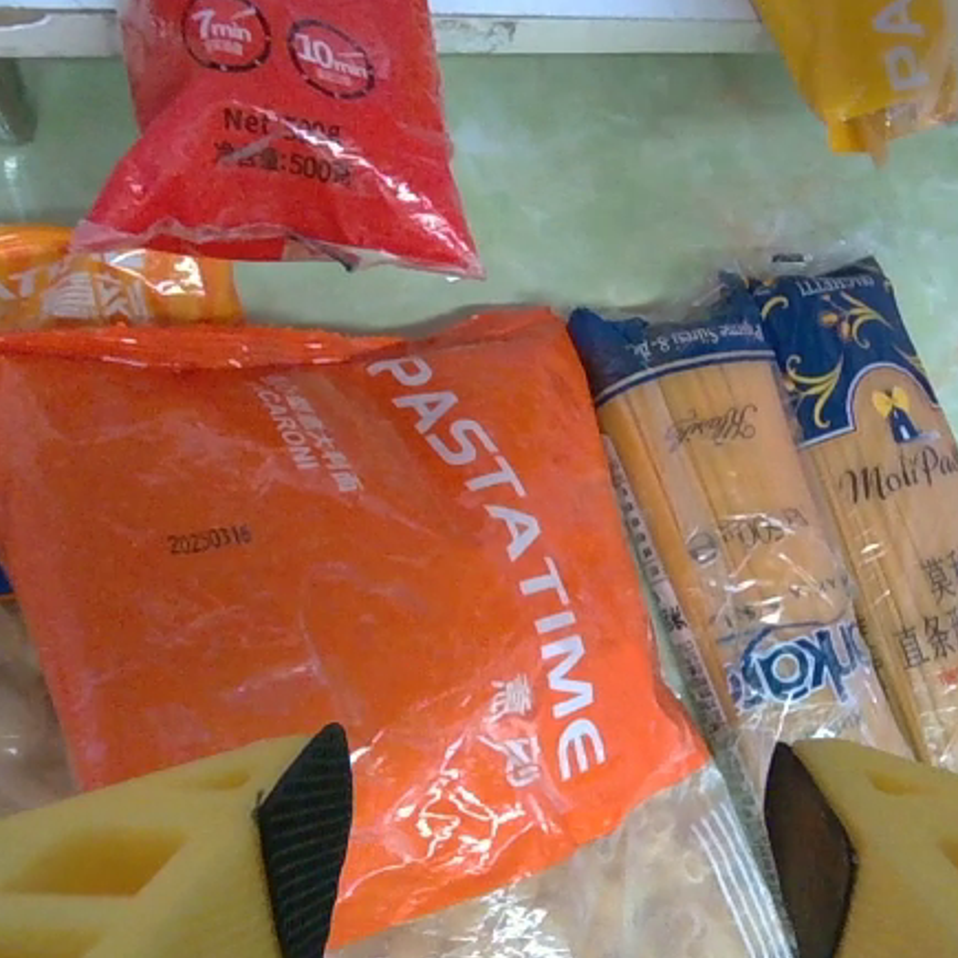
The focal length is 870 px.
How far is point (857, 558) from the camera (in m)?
0.301
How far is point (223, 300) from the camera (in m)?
0.240
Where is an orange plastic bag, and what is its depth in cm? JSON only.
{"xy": [289, 547], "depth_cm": 18.1}
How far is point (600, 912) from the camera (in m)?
0.201
